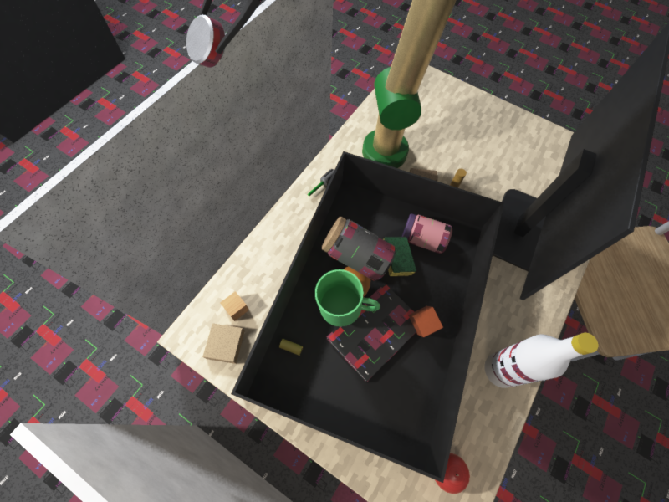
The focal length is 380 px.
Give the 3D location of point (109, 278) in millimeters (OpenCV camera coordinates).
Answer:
(-618, 75, 1044)

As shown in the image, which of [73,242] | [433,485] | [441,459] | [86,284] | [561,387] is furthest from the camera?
[561,387]

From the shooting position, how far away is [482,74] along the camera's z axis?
238.2cm

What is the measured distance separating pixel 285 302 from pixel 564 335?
4.717 feet

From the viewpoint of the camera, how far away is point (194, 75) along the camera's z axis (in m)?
0.926

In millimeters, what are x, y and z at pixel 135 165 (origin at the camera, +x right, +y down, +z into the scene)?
(-478, -206, 916)

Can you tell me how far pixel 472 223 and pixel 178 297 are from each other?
3.502 feet

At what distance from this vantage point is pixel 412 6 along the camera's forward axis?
70.5 centimetres

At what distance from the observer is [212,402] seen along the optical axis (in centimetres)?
153.5

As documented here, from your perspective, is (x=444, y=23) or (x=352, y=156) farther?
(x=352, y=156)

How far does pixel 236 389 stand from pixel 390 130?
690mm

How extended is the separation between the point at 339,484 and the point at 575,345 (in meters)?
1.179

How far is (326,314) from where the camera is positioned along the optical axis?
719mm

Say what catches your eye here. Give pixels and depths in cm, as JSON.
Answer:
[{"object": "monitor", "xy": [589, 182], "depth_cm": 72.0}, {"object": "bottle", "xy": [536, 359], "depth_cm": 65.7}, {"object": "book", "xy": [375, 334], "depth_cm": 84.6}, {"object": "jar", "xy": [427, 233], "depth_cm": 90.2}]

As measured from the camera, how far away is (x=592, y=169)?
739 mm

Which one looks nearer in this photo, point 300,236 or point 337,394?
point 337,394

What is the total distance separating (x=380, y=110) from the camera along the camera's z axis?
2.892ft

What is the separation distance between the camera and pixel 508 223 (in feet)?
3.255
